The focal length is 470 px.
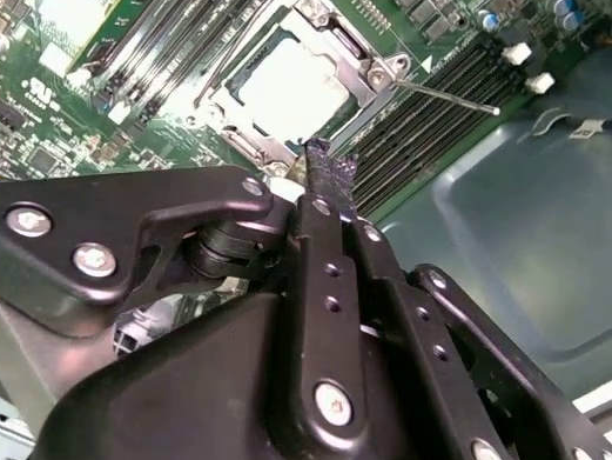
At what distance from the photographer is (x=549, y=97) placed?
0.768 ft

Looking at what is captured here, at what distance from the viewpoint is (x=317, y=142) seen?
16.9 centimetres

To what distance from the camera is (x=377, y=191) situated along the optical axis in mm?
264

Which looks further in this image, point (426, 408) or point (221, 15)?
point (221, 15)

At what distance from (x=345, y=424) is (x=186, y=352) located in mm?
25

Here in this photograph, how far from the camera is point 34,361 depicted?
6.4 cm

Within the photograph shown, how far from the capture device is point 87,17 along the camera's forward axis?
0.205 metres

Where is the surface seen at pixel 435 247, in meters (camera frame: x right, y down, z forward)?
(0.063, 0.008, 0.234)

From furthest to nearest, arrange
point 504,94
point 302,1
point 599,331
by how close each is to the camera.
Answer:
1. point 504,94
2. point 302,1
3. point 599,331

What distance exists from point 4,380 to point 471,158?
0.237m

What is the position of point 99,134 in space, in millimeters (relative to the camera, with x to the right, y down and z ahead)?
(-109, -50, 238)

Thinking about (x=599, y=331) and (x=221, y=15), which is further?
(x=221, y=15)

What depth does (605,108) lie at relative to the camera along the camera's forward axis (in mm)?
204

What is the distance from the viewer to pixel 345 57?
8.54 inches

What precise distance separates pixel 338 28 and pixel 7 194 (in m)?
0.176

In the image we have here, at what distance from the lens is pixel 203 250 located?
0.106 meters

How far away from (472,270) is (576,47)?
0.123m

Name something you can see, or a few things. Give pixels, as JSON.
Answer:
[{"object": "thin metal locking lever", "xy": [473, 104]}]
